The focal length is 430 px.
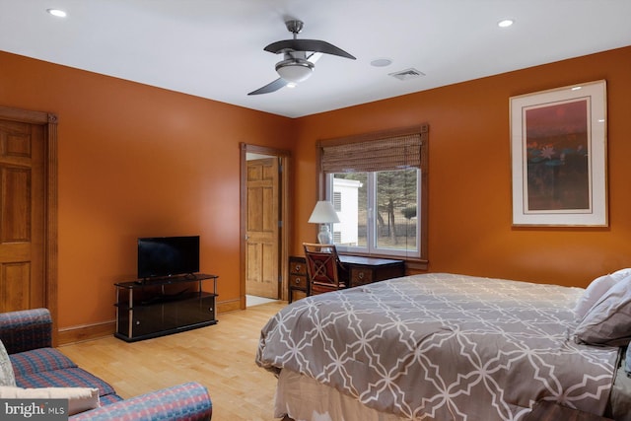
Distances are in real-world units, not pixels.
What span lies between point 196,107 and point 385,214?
2623 mm

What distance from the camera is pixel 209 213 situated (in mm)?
5188

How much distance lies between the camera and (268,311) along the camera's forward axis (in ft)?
18.0

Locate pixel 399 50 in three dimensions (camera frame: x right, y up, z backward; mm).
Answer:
(728, 1379, -3678)

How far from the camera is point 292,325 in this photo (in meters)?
2.52

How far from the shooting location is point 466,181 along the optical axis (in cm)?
447

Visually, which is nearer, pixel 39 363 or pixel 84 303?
pixel 39 363

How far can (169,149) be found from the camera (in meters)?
4.81

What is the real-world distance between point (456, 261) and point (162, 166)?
3.39 meters

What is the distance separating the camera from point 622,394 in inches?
59.8

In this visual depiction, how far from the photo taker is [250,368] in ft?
11.2

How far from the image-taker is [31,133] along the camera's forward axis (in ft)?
13.0

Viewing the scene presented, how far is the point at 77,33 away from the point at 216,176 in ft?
7.40

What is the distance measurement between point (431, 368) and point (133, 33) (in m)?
3.19

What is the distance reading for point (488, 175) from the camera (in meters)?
4.30

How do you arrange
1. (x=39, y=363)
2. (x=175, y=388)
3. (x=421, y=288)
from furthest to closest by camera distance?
(x=421, y=288), (x=39, y=363), (x=175, y=388)

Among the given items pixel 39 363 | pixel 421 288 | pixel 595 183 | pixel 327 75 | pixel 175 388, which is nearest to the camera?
pixel 175 388

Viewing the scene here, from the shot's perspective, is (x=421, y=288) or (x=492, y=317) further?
(x=421, y=288)

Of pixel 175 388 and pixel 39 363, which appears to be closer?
pixel 175 388

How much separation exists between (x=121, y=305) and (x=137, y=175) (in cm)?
135

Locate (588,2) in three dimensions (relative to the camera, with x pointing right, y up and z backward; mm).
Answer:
(1804, 1377, -2818)

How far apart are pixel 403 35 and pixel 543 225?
84.6 inches

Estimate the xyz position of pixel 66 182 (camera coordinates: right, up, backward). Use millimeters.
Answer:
(-2357, 261, -4031)
